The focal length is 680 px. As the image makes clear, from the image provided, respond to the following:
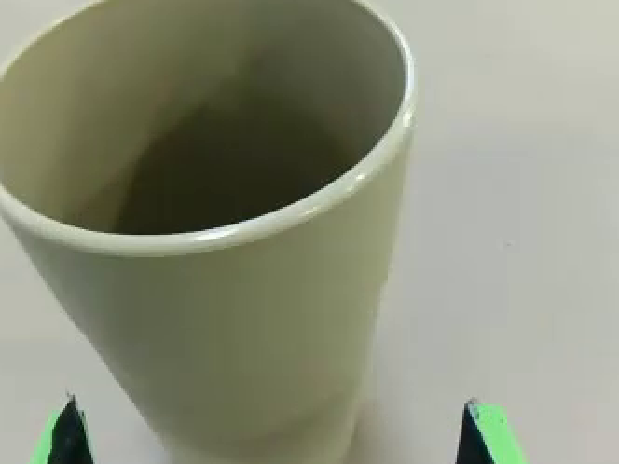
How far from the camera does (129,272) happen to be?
0.101 m

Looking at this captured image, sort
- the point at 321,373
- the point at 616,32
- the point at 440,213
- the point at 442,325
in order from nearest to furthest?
the point at 321,373, the point at 442,325, the point at 440,213, the point at 616,32

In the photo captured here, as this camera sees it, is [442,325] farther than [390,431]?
Yes

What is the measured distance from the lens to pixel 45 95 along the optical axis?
0.467 feet

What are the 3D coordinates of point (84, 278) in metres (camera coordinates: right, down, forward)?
(-0.036, 0.008, 0.106)

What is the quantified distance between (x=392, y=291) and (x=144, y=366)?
166 mm

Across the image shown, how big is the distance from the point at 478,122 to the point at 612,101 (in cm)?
8.7

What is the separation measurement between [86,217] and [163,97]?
0.119 ft

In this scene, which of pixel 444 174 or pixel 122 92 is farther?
pixel 444 174

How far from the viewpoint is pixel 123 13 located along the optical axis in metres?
0.151

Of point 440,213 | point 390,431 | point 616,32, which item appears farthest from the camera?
point 616,32

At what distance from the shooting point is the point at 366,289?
0.134 m

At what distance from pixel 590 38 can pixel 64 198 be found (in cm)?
36.3

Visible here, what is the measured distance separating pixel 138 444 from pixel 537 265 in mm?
182

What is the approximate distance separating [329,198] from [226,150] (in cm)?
8.8

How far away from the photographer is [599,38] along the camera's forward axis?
40.2 centimetres

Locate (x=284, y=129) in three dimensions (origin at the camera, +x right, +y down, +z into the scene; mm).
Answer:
(-7, -27, 178)

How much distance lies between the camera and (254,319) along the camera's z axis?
4.51 inches

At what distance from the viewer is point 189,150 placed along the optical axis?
182 millimetres

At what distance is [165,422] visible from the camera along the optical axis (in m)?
0.159

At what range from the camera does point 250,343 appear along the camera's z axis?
121 millimetres

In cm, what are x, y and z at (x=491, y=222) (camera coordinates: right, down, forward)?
(8.4, -0.4, 30.5)

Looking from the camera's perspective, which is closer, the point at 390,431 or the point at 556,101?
the point at 390,431
